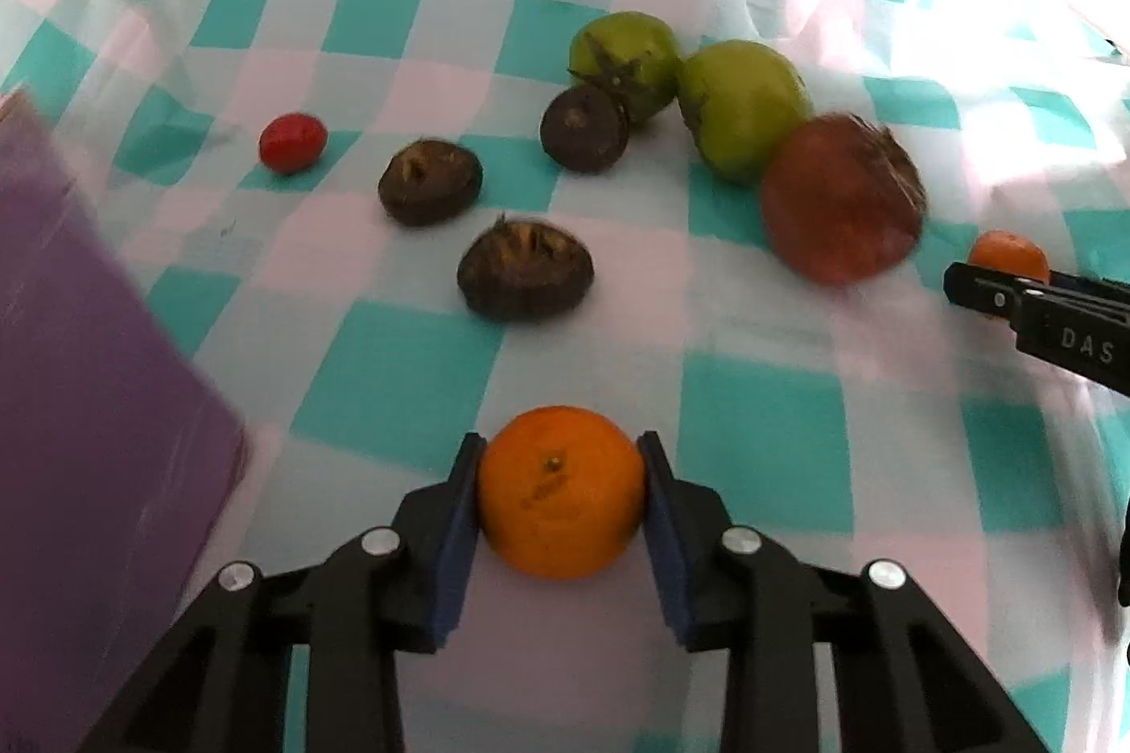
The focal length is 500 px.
**Of the two, the small red fruit located at (290,145) and the large reddish-brown fruit located at (845,203), which one is farther back? Reply in plain English.**
The small red fruit, it's more distant.

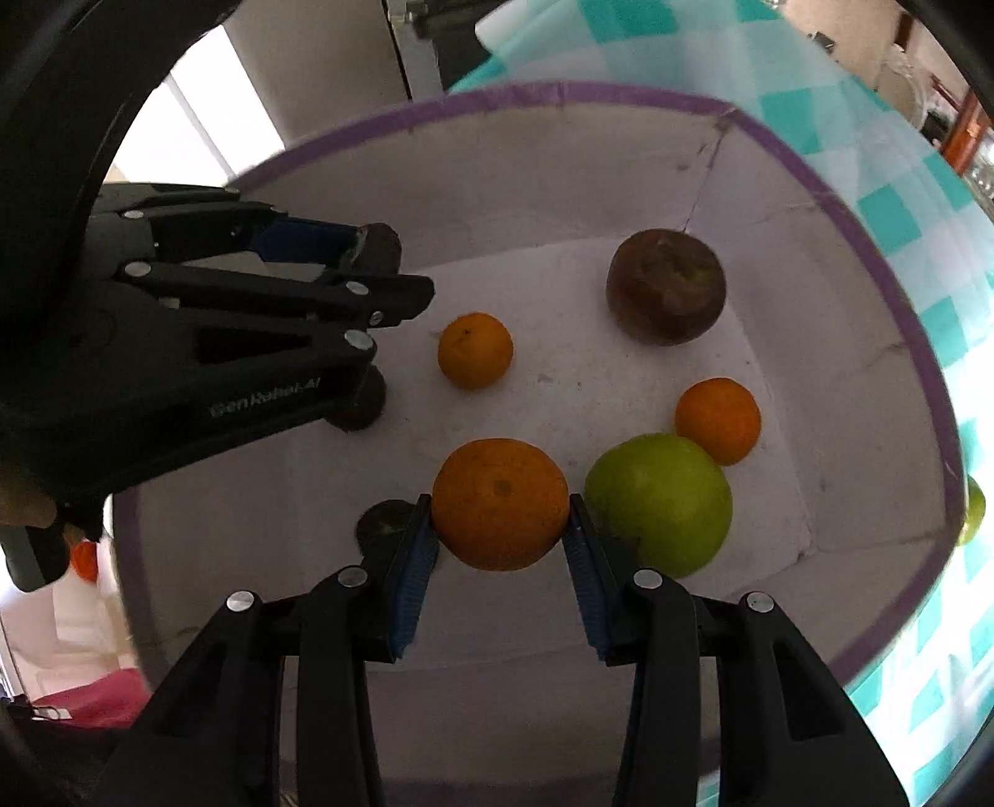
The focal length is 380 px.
**Of the two, the large round green fruit located at (657,491) and the small orange fruit located at (498,494), which one is farther back? Reply in plain English.**
The large round green fruit, it's more distant.

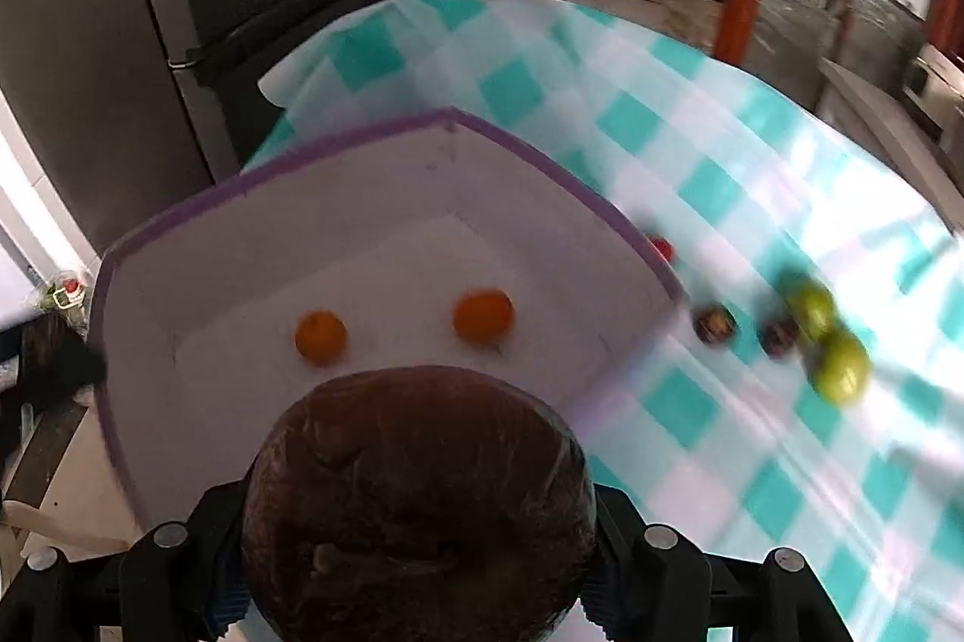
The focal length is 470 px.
**Of the two, the dark brown round fruit located at (418,514) and the small orange fruit located at (321,335), which one is farther back? Reply in plain English.**
The small orange fruit, it's more distant.

